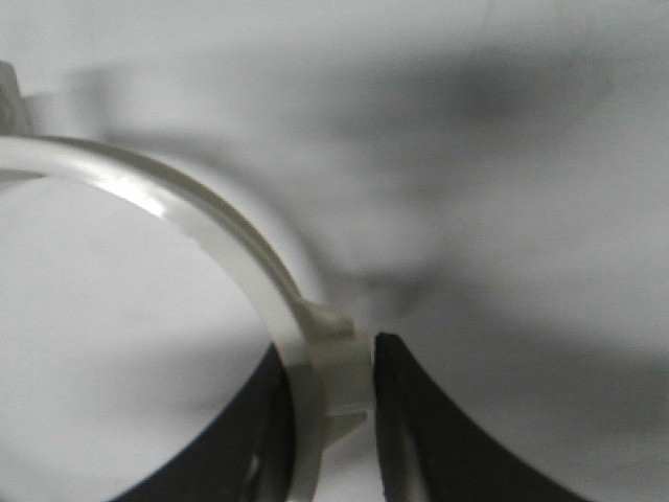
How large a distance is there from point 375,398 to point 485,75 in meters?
0.08

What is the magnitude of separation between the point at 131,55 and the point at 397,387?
10.0cm

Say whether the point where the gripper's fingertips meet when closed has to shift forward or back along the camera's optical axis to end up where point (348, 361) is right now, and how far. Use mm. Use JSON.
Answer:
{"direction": "back", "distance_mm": 17}

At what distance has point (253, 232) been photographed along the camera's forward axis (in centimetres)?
10.2

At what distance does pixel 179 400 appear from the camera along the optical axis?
0.466ft

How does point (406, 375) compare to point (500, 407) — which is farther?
point (500, 407)

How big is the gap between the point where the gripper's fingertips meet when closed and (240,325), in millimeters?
36

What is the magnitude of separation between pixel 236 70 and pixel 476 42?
2.30 inches

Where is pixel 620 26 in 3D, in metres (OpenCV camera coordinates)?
(0.069, -0.050, 0.123)

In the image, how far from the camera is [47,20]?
0.414ft

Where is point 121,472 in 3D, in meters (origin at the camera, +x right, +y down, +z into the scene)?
(-0.059, 0.066, 0.146)

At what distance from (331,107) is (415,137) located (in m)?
0.02

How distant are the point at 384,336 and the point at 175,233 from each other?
0.06 meters

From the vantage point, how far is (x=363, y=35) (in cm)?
12.5

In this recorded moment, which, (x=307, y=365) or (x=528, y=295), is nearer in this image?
(x=307, y=365)

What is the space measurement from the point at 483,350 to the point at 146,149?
0.10 metres

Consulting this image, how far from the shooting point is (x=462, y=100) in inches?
5.01

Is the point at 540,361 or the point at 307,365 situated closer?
the point at 307,365

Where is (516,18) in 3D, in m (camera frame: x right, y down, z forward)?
(0.044, -0.053, 0.124)

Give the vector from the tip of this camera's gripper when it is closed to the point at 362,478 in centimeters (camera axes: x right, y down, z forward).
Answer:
(0.6, 3.5, 2.9)

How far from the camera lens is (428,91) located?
0.13 m

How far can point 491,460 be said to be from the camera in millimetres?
69

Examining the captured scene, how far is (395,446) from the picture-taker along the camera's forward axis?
0.07 meters

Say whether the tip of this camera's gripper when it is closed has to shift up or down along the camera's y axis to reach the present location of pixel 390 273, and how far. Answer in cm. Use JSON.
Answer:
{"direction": "up", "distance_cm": 2.3}

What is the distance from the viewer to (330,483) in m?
0.14
